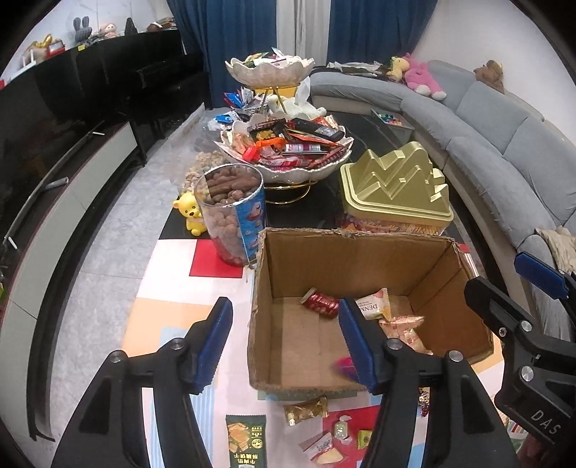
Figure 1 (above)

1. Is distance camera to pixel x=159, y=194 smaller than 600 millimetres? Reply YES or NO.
NO.
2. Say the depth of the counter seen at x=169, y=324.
It's roughly 293 millimetres from the lens.
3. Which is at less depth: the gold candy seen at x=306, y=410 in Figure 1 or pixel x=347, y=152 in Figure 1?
The closer one is the gold candy seen at x=306, y=410 in Figure 1.
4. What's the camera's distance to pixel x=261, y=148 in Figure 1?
Close to 386 millimetres.
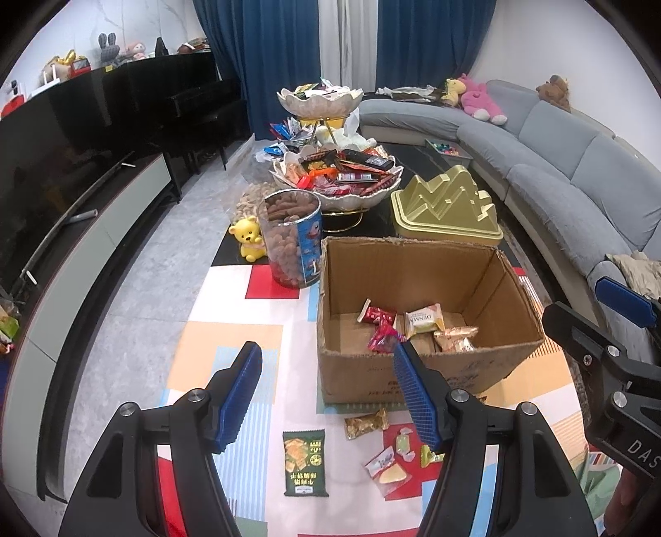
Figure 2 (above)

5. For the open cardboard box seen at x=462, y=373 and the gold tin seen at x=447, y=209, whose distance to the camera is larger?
That would be the gold tin.
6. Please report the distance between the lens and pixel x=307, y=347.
I'd say 356 millimetres.
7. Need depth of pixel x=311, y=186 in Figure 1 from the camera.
That's 484 millimetres.
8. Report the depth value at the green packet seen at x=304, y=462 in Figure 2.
About 242 millimetres.
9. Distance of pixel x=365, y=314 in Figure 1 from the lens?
Looks like 271 millimetres.
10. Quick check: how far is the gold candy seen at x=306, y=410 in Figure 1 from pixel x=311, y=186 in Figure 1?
Around 431 millimetres.
